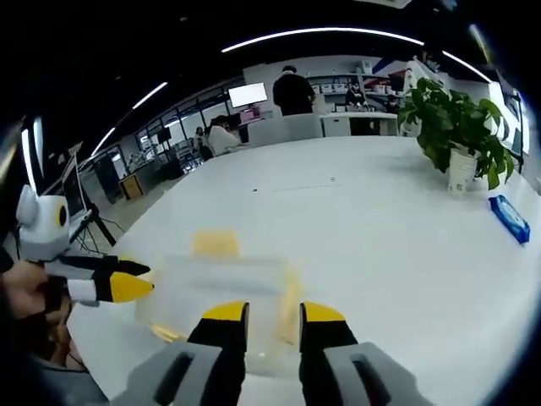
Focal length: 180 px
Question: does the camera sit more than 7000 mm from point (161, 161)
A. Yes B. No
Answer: B

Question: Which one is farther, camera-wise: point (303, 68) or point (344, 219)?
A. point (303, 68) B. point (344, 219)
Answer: A

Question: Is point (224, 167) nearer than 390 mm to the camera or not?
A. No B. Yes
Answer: A

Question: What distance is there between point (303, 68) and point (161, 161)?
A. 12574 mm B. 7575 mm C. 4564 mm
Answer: C

